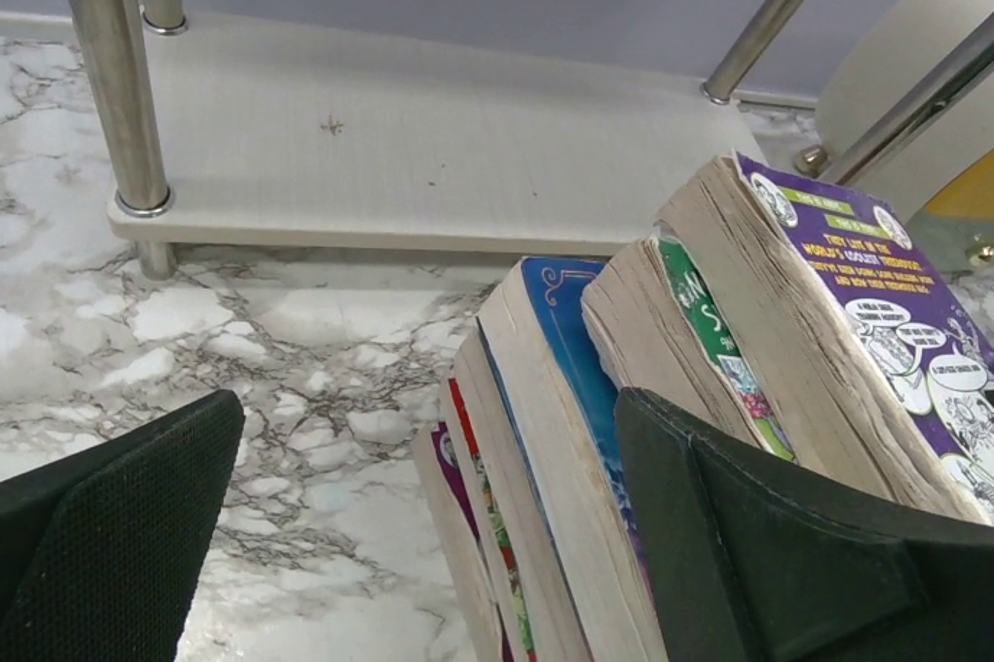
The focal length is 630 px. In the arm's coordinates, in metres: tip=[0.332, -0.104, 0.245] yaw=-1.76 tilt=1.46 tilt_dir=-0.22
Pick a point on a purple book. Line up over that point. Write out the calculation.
Purple book: at (984, 427)
Spot straight below the gripper: (328, 587)
Error right in the picture ≈ 0.183 m
Error up in the picture ≈ 0.013 m
Picture right, in the arm's axes = (cos(yaw), sin(yaw)) = (cos(-1.76), sin(-1.76)) = (-0.188, -0.982)
Picture up, in the arm's axes = (-sin(yaw), cos(yaw)) = (0.982, -0.188)
Move = error right · picture right + error up · picture up = 0.183 · (-0.188, -0.982) + 0.013 · (0.982, -0.188) = (-0.022, -0.182) m
New position = tip + move = (0.332, -0.104) + (-0.022, -0.182) = (0.310, -0.286) m
Length of the move = √((-0.022)² + (-0.182)²) = 0.183 m
Lined up to begin with (within 0.02 m)? 0.183 ≥ 0.02, so no
